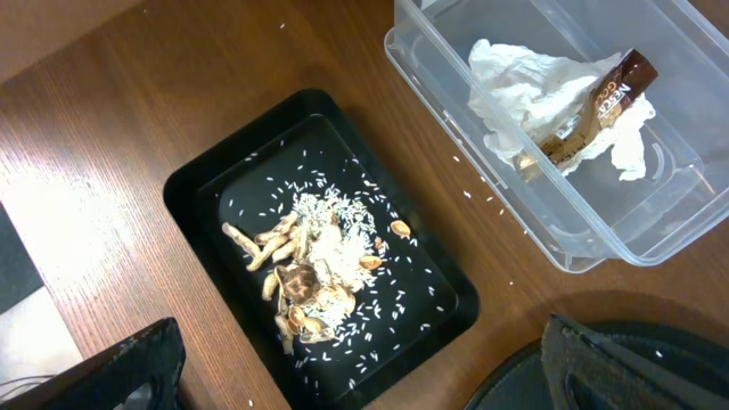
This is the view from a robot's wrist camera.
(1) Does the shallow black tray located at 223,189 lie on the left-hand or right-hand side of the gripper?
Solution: Left!
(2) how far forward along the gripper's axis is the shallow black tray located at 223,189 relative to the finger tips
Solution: The shallow black tray located at 223,189: 28.1 cm.
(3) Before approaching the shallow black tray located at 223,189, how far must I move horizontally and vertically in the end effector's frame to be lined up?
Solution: Go 14.7 cm to the left and 8.1 cm down.
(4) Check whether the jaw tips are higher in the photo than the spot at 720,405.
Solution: Yes.
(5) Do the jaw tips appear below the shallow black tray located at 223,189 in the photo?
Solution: Yes.
